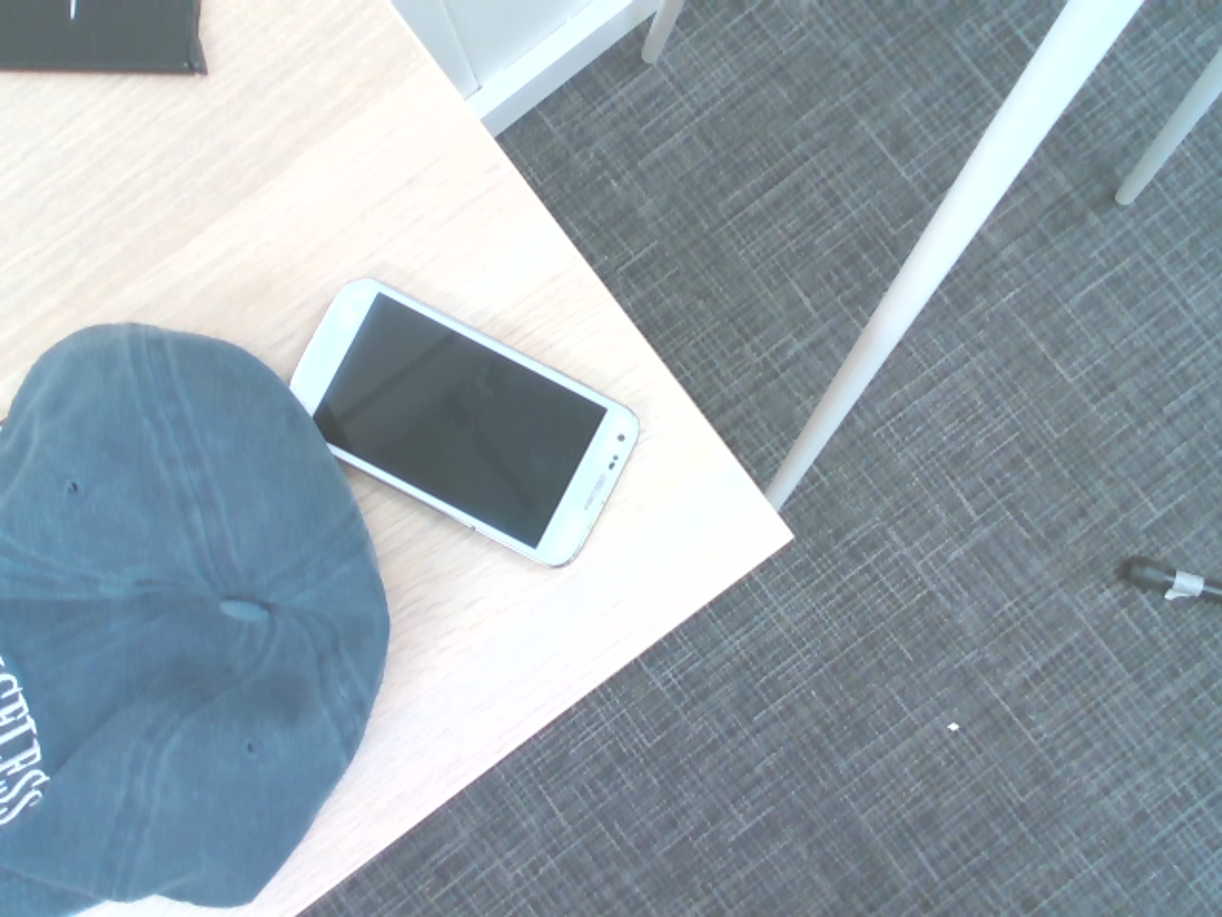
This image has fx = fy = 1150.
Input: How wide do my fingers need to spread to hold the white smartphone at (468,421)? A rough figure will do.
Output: Around 7 centimeters
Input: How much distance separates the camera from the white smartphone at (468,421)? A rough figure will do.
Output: Around 44 centimeters
